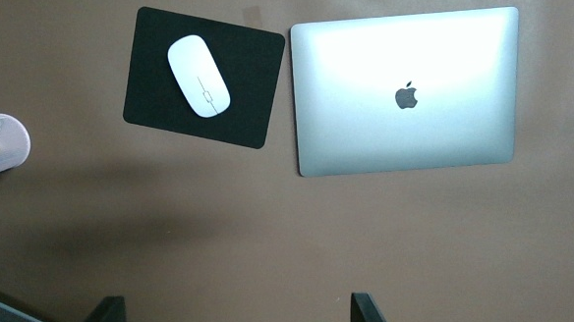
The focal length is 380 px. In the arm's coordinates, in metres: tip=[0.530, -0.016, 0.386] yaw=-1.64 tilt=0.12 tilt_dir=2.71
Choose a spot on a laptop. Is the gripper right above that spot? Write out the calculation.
Laptop: pixel (397, 91)
Where the gripper would land: (268, 149)
Offset right in the picture ~ 0.177 m
Offset up in the picture ~ 0.078 m
Picture right, in the arm's axes = (cos(yaw), sin(yaw)) = (cos(-1.64), sin(-1.64)) = (-0.069, -0.998)
Picture up, in the arm's axes = (-sin(yaw), cos(yaw)) = (0.998, -0.069)
Move = offset right * picture right + offset up * picture up = 0.177 * (-0.069, -0.998) + 0.078 * (0.998, -0.069) = (0.066, -0.182) m
Goal = tip + move = (0.530, -0.016) + (0.066, -0.182) = (0.596, -0.198) m
Distance to move = sqrt(0.066**2 + (-0.182)**2) = 0.194 m
Lined up (within 0.02 m)? 0.194 >= 0.02, so no
